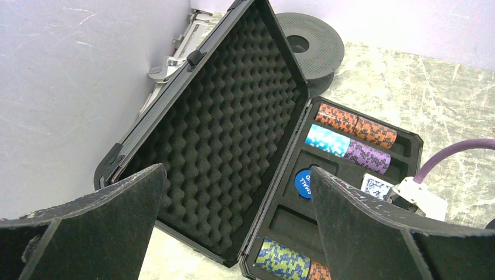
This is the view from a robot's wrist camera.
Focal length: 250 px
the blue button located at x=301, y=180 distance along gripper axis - 13.2 centimeters
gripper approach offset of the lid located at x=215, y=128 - 14.1 centimeters
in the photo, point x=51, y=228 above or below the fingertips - below
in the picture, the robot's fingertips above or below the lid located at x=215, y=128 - below
